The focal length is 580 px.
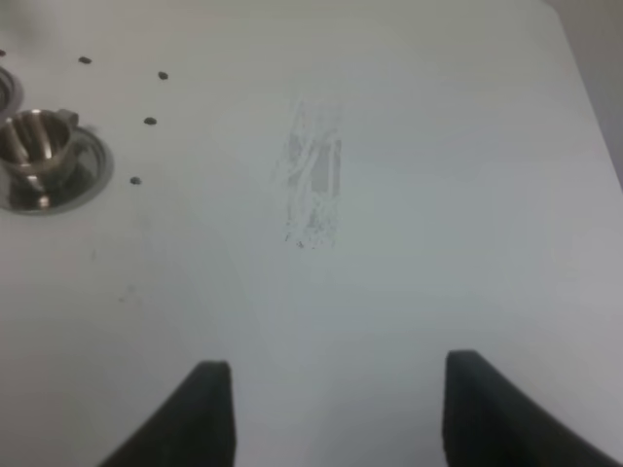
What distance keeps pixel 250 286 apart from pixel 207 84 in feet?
0.48

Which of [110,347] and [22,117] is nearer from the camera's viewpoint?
[110,347]

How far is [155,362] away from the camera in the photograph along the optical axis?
0.809 feet

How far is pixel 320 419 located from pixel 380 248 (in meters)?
0.09

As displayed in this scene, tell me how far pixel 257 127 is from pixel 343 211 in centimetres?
7.6

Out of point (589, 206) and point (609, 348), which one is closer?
point (609, 348)

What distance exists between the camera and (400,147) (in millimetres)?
336

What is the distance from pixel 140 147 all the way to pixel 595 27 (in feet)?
0.97

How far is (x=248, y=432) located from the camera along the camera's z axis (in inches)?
9.13

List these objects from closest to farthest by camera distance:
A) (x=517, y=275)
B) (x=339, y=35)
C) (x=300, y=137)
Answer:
(x=517, y=275) < (x=300, y=137) < (x=339, y=35)

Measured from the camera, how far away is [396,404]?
0.799 feet

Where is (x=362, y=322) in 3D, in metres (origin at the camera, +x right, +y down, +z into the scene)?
(0.024, 0.039, 0.265)

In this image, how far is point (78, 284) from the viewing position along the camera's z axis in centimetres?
26.7

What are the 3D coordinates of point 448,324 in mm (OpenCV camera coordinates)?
(63, 40, 268)

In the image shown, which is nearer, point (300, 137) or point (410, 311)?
point (410, 311)

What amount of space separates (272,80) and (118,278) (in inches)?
6.41

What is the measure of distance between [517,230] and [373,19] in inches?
7.59

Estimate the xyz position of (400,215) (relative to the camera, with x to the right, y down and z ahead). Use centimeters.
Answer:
(4.8, -1.1, 30.5)

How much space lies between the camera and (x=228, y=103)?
13.72 inches

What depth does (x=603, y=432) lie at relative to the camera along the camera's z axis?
0.794 ft

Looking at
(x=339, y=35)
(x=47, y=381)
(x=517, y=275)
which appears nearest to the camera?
(x=47, y=381)

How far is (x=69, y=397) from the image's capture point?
0.772 ft

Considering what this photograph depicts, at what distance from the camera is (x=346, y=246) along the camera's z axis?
290mm
